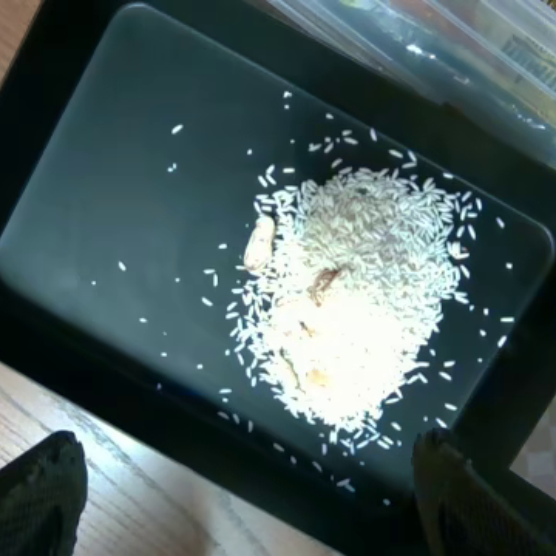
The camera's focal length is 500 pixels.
Q1. How much do the fingers need to go left or right to get in line with the black tray at (x=22, y=286) in millimetres?
A1. To be in line with the black tray at (x=22, y=286), the fingertips should slide 114mm to the left.

Q2. What is the remaining forward travel for the fingers to reach the black tray at (x=22, y=286) in millimetres?
A2. The black tray at (x=22, y=286) lies ahead of the gripper tips, along the gripper axis, by 159mm.

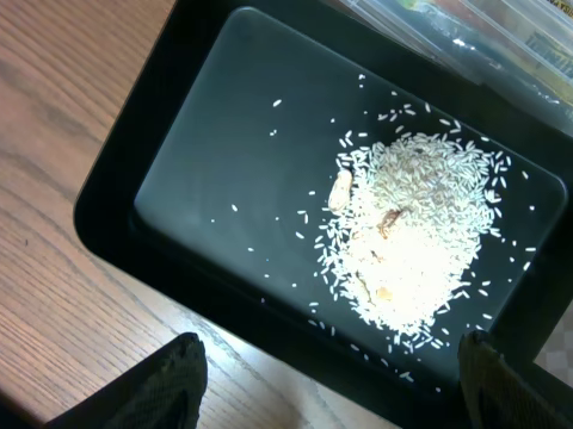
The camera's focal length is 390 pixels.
Q3. How much do the fingers need to go left or right to get in line with the black tray at (x=160, y=224) in millimetres?
A3. To be in line with the black tray at (x=160, y=224), the fingertips should slide 113mm to the left.

Q4. What is the remaining forward travel for the fingers to reach the black tray at (x=160, y=224) in millimetres?
A4. The black tray at (x=160, y=224) lies ahead of the gripper tips, along the gripper axis, by 159mm.

